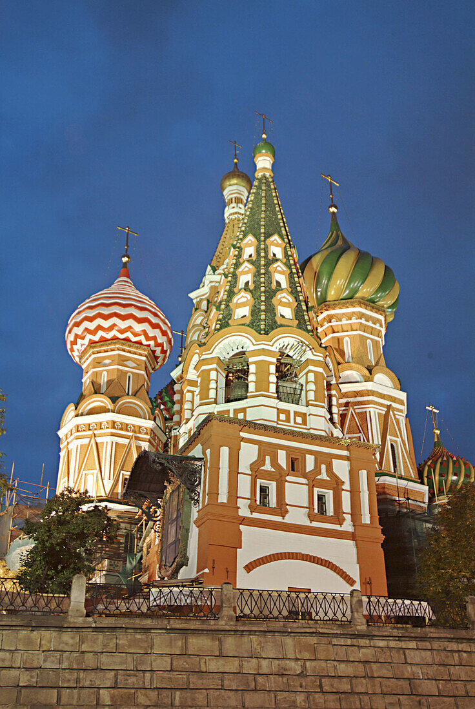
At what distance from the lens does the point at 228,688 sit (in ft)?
45.7

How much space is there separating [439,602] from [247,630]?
335 inches

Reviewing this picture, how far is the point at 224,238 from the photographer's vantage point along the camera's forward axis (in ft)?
120

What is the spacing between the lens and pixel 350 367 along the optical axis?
32156 millimetres

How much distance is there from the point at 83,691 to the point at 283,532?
9.57m

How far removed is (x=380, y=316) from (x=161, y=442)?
40.6 ft

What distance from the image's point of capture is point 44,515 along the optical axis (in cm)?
2134

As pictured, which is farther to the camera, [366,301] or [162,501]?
[366,301]

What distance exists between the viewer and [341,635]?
15.0m

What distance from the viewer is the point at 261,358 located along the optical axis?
988 inches

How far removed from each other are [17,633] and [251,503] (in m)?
9.47

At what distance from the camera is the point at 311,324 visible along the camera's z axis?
26969 millimetres

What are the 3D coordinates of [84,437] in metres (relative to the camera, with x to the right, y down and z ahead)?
(-7.07, 3.87, 33.53)

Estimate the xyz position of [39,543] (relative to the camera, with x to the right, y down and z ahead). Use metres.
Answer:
(-5.67, 5.41, 20.67)

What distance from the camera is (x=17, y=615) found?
13.6 meters

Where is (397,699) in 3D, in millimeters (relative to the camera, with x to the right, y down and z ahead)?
(3276, 7047, 14781)

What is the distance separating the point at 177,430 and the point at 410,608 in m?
12.1

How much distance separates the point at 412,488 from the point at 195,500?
11.7m

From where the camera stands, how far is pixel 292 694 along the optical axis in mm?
14172

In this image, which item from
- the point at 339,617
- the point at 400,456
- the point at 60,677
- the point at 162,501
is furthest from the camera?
the point at 400,456

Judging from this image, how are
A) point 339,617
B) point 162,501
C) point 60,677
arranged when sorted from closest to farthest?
point 60,677
point 339,617
point 162,501

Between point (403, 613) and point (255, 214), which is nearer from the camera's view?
point (403, 613)

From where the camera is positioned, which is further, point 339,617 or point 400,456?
point 400,456
